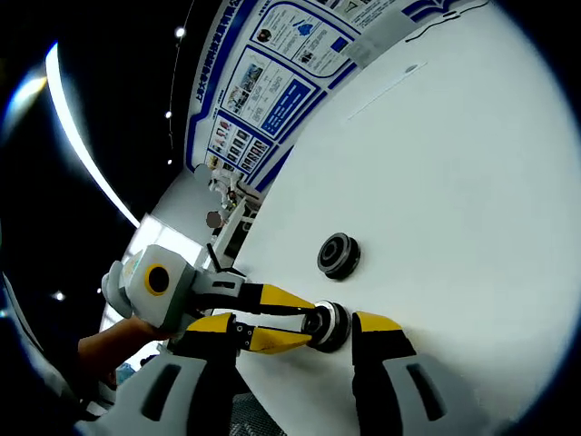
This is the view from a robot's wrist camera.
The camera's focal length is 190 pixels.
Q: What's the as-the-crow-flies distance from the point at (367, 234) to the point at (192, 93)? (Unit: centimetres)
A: 334
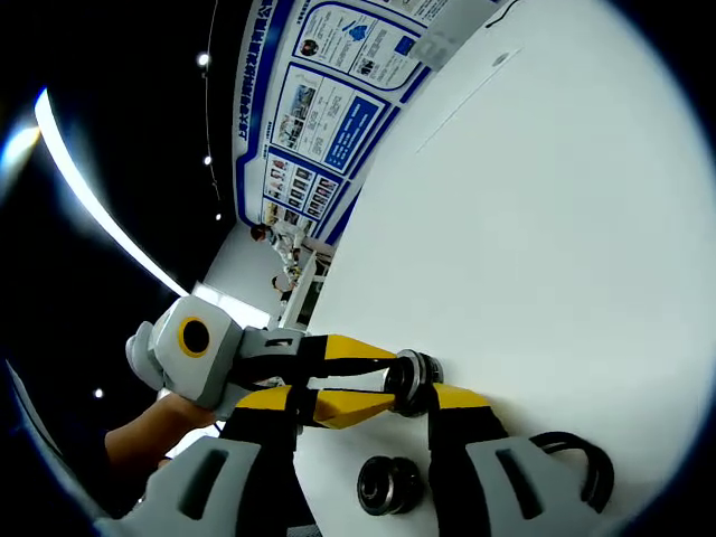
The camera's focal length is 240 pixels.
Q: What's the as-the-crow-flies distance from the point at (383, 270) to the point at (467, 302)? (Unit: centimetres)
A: 17
